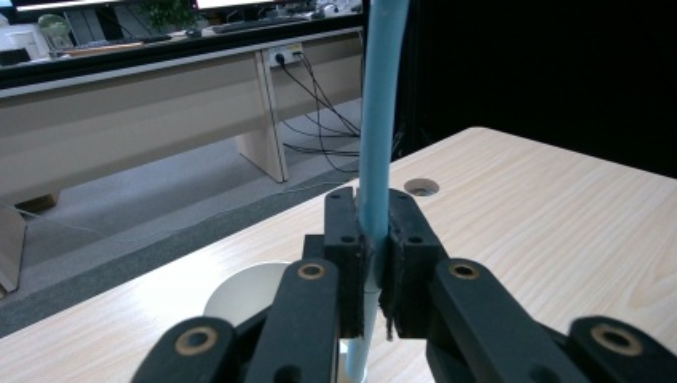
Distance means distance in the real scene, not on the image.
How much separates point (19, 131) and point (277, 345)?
5.080 feet

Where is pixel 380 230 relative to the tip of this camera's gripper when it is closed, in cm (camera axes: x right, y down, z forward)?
(0.1, 0.2, -2.8)

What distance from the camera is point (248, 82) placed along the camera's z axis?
60.41 inches

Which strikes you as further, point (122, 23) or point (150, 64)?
point (122, 23)

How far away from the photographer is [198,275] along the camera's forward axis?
37.8 cm

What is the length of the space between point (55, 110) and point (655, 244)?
5.203 feet

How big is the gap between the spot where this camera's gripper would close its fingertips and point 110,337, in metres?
0.327

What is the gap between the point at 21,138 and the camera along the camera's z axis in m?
1.166

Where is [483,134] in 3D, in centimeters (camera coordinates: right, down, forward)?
(25.9, -10.2, 62.1)

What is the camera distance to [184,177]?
6.649 ft

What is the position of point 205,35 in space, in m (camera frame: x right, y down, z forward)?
(-0.378, -0.442, 0.977)

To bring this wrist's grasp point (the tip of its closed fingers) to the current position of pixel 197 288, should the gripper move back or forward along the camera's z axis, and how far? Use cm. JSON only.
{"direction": "forward", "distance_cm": 24.9}

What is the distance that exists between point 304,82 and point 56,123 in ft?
3.243

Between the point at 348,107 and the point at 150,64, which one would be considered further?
the point at 348,107

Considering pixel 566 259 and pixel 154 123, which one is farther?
pixel 154 123

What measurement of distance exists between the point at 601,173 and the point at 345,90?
147.9 centimetres

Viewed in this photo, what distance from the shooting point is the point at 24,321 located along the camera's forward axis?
1208 mm

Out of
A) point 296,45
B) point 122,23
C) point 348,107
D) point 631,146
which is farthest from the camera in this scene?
point 122,23

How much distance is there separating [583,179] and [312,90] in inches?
55.71

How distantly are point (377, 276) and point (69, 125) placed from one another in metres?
1.525

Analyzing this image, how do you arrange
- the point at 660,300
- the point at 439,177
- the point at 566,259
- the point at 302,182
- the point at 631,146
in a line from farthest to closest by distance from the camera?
the point at 302,182 > the point at 631,146 > the point at 439,177 > the point at 566,259 > the point at 660,300

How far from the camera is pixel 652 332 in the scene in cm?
27.6

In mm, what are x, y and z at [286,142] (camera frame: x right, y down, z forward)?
(-321, -303, 2149)

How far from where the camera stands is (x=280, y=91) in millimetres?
1627

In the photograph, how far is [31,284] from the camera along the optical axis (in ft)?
4.458

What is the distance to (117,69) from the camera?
33.54 inches

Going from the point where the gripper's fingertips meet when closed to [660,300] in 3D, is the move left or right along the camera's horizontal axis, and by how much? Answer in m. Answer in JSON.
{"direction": "right", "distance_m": 0.270}
